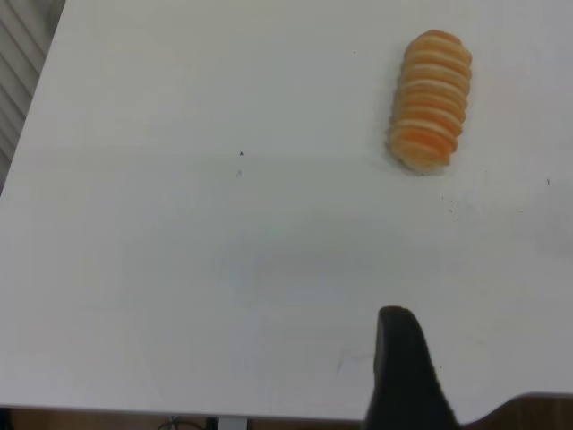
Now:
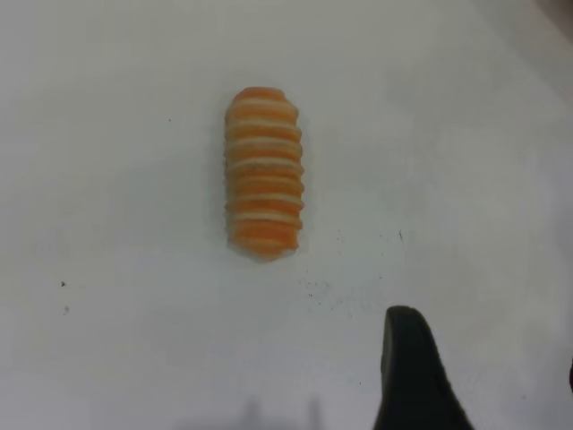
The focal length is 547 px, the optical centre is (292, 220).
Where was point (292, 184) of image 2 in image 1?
[456, 109]
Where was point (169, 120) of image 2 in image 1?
[355, 56]
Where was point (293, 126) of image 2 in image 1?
[466, 66]
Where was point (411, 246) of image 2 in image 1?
[556, 192]
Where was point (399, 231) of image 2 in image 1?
[546, 177]
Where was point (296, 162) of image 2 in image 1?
[463, 94]
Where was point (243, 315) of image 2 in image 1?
[387, 213]
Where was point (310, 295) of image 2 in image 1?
[450, 210]
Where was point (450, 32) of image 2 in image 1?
out of view
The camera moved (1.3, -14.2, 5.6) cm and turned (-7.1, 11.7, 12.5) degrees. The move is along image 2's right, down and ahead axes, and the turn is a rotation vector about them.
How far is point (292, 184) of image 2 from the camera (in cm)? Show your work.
Same point in image 1: (456, 109)
Lens distortion: small
Corrected for the turn = (456, 109) rotated by (7.1, -11.7, -12.5) degrees = (309, 20)
Parallax in y = 20 - 184 = -164 px
Pixels from centre = 20 - 220 = -200 px
Depth = (focal length * move down - pixels from centre * move ahead) / parallax = (547 * (-14.2) - (-200) * 5.6) / (-164) = (-7767.4 - (-1120)) / (-164) = -6647.4 / (-164) = 40.5 cm
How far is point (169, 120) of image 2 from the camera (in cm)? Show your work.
Same point in image 1: (355, 56)
Lens distortion: small
Corrected for the turn = (355, 56) rotated by (7.1, -11.7, -12.5) degrees = (197, -20)
Parallax in y = -20 - 120 = -140 px
Pixels from centre = -20 - 220 = -240 px
Depth = (focal length * move down - pixels from centre * move ahead) / parallax = (547 * (-14.2) - (-240) * 5.6) / (-140) = (-7767.4 - (-1344)) / (-140) = -6423.4 / (-140) = 45.9 cm
